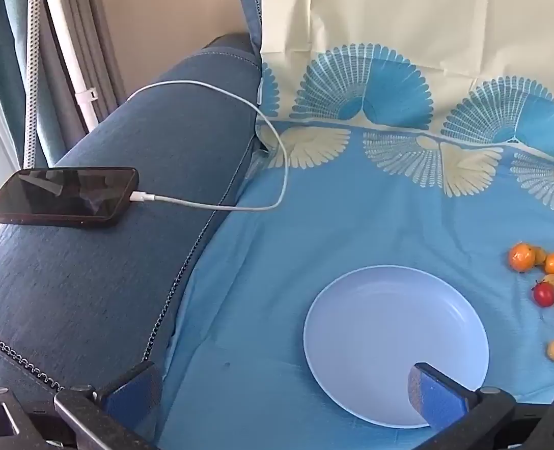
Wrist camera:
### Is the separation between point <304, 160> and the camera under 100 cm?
yes

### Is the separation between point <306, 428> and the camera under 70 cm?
yes

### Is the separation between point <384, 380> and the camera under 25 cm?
no

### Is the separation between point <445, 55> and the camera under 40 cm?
no

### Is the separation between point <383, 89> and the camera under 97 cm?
yes

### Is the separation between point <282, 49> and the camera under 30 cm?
no

